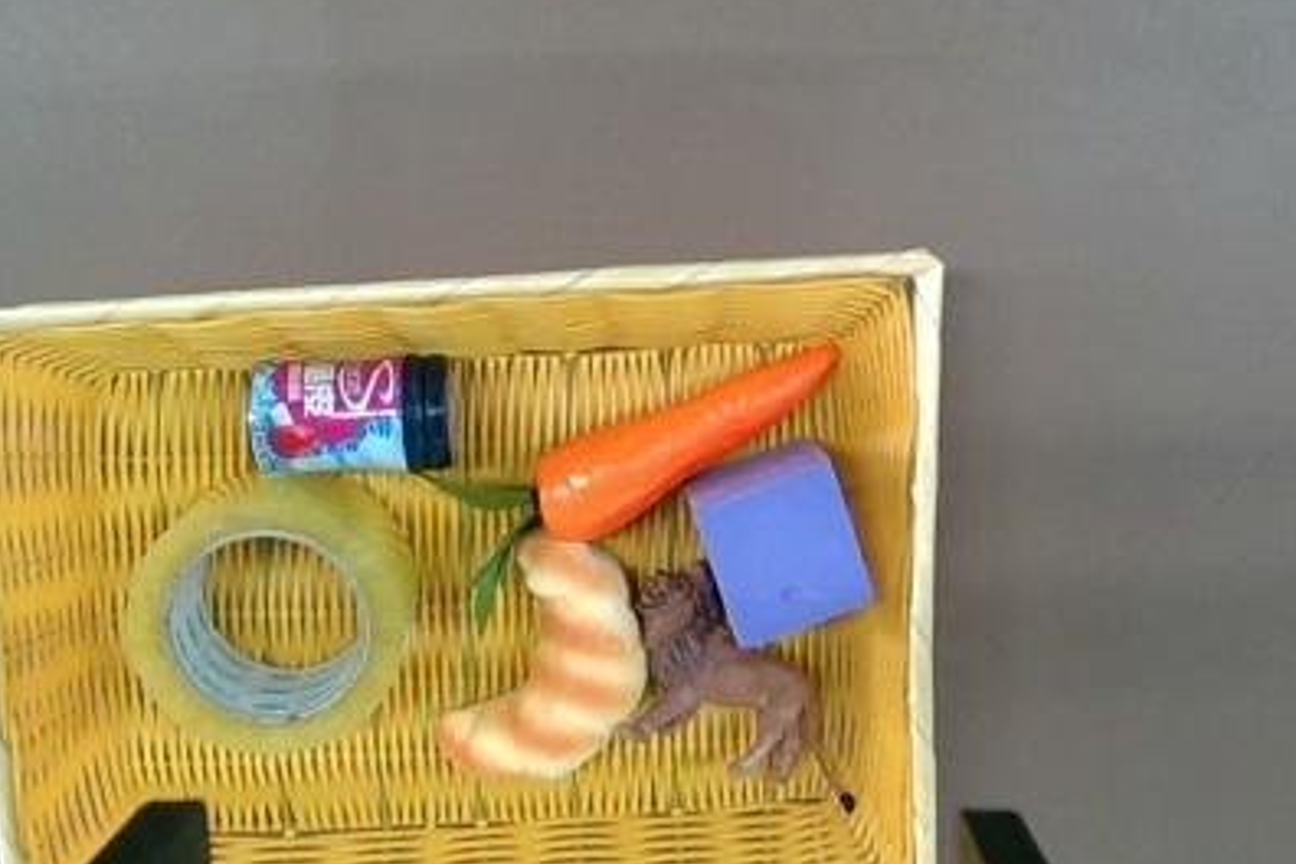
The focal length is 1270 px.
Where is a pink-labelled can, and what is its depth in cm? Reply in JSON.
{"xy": [378, 414], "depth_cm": 50.2}
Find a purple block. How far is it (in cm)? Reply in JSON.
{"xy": [770, 512], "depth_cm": 51.7}
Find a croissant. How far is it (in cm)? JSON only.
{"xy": [587, 675], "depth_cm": 53.8}
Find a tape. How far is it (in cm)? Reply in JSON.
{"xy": [247, 702], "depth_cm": 52.6}
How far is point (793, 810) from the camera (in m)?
0.58
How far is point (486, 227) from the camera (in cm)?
54.3
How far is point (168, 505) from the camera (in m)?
0.55
